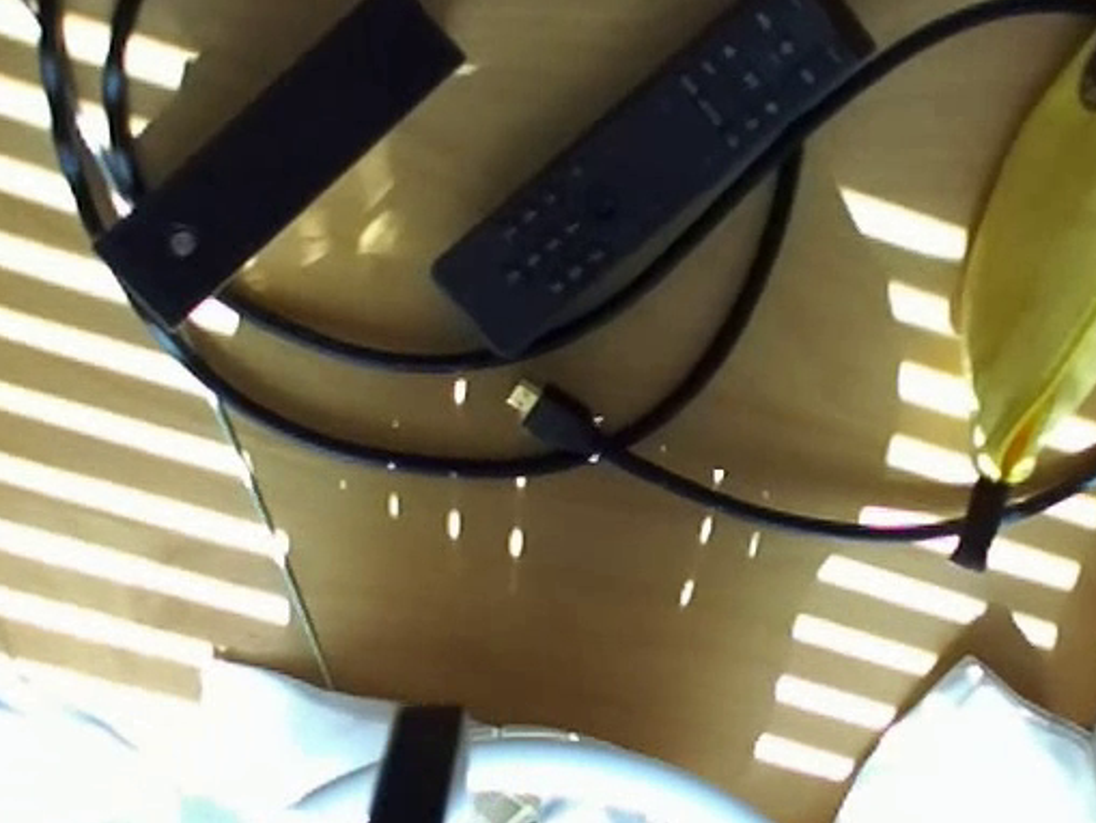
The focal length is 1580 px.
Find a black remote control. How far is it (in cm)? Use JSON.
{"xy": [552, 253], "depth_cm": 58.3}
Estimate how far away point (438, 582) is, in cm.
64.7
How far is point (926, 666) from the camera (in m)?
0.674
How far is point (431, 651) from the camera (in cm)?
65.7
